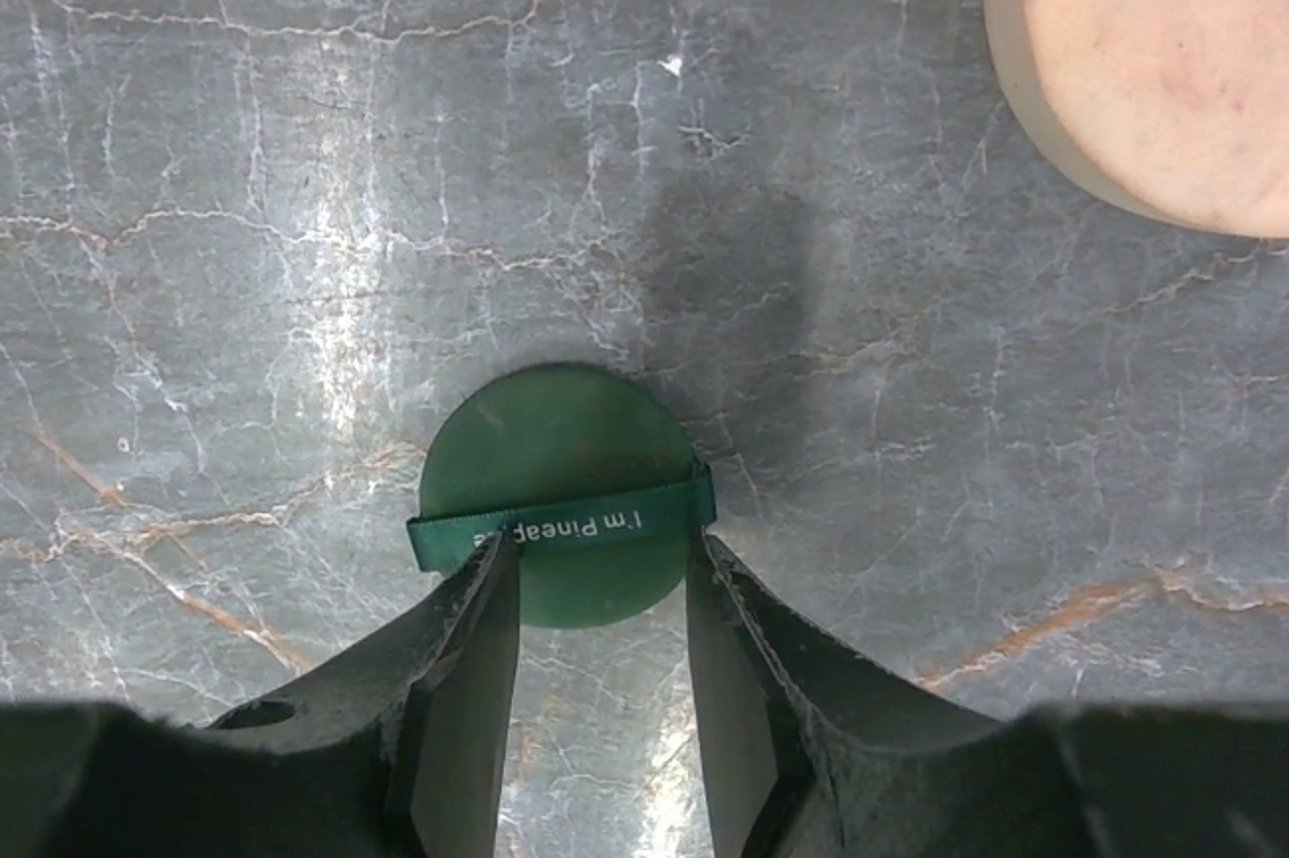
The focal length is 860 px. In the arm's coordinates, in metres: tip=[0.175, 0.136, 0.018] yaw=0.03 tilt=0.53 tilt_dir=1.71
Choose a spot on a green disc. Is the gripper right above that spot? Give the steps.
Green disc: at (564, 476)
Spot straight below the gripper: (602, 547)
Error right in the image ≈ -0.007 m
Error up in the image ≈ 0.013 m
Image right, in the arm's axes = (cos(yaw), sin(yaw)) = (cos(0.03), sin(0.03)) = (1.000, 0.030)
Image up, in the arm's axes = (-sin(yaw), cos(yaw)) = (-0.030, 1.000)
Move = error right × image right + error up × image up = -0.007 × (1.000, 0.030) + 0.013 × (-0.030, 1.000) = (-0.007, 0.013) m
Goal = tip + move = (0.175, 0.136) + (-0.007, 0.013) = (0.168, 0.149) m
Distance to move = √((-0.007)² + 0.013²) = 0.015 m
Lined up (within 0.02 m)? 0.015 < 0.02, so yes
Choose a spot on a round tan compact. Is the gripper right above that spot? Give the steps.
Round tan compact: at (1244, 88)
Spot straight below the gripper: (602, 547)
Error right in the image ≈ 0.088 m
Error up in the image ≈ 0.075 m
Image right, in the arm's axes = (cos(yaw), sin(yaw)) = (cos(0.03), sin(0.03)) = (1.000, 0.030)
Image up, in the arm's axes = (-sin(yaw), cos(yaw)) = (-0.030, 1.000)
Move = error right × image right + error up × image up = 0.088 × (1.000, 0.030) + 0.075 × (-0.030, 1.000) = (0.086, 0.078) m
Goal = tip + move = (0.175, 0.136) + (0.086, 0.078) = (0.261, 0.214) m
Distance to move = √(0.086² + 0.078²) = 0.116 m
Lined up (within 0.02 m)? 0.116 ≥ 0.02, so no
